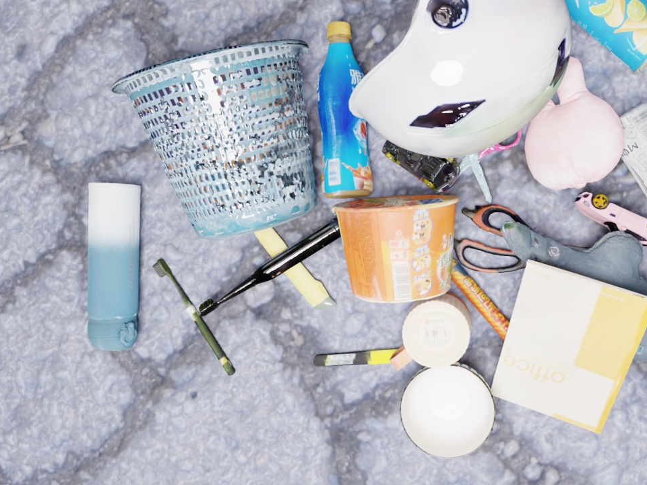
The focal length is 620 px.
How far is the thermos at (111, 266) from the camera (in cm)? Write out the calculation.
Edge pixels: (114, 183), (112, 351)
Physical size across the line of sight ≈ 22.2 cm
Apparent size = sqrt((114 - 112)^2 + (351 - 183)^2) = 168 px
Distance from the camera = focal length * physical size / apparent size = 620 * 22.2 / 168 = 81.9 cm
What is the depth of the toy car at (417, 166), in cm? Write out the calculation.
Edge pixels: (382, 152), (458, 173)
Physical size across the line of sight ≈ 10.0 cm
Apparent size = sqrt((458 - 382)^2 + (173 - 152)^2) = 79 px
Distance from the camera = focal length * physical size / apparent size = 620 * 10.0 / 79 = 78.5 cm
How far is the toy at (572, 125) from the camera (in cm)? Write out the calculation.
Edge pixels: (575, 57), (576, 189)
Physical size across the line of sight ≈ 16.0 cm
Apparent size = sqrt((576 - 575)^2 + (189 - 57)^2) = 132 px
Distance from the camera = focal length * physical size / apparent size = 620 * 16.0 / 132 = 75.2 cm
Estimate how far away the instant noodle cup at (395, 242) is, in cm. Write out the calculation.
Edge pixels: (332, 209), (455, 209)
Physical size across the line of sight ≈ 14.8 cm
Apparent size = 455 - 332 = 123 px
Distance from the camera = focal length * physical size / apparent size = 620 * 14.8 / 123 = 74.6 cm
